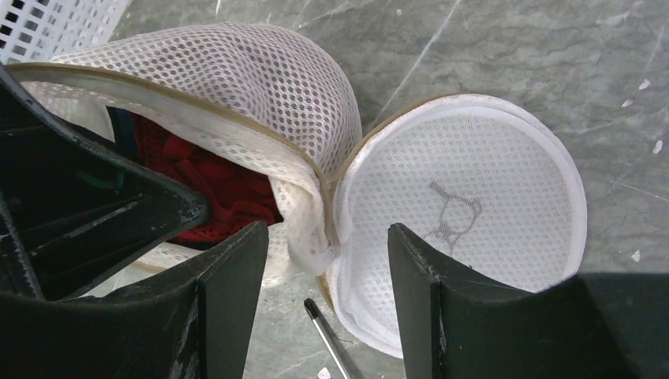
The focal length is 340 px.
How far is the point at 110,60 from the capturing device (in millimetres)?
166

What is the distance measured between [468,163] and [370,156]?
6.1 cm

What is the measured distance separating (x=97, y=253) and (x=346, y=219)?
11.4 centimetres

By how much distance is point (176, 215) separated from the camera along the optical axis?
16.3 cm

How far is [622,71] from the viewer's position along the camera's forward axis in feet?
0.695

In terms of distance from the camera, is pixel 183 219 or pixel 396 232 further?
pixel 183 219

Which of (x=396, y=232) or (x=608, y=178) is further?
(x=608, y=178)

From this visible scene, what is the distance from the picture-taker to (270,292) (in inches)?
10.52

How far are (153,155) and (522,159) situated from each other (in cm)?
21.6

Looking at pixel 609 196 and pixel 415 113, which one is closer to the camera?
pixel 415 113

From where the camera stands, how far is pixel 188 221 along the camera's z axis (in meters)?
0.169

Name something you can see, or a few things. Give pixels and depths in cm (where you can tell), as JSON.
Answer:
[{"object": "white mesh laundry bag", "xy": [237, 79]}, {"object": "round lid", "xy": [465, 214], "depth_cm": 21.1}]

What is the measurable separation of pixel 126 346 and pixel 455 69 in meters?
0.244

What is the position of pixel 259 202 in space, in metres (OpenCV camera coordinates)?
(-0.046, 0.008, 0.194)

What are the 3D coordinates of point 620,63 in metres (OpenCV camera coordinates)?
(0.176, -0.078, 0.212)

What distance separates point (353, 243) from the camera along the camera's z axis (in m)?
0.193

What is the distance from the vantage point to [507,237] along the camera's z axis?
0.215m

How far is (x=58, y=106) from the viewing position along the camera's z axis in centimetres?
17.0
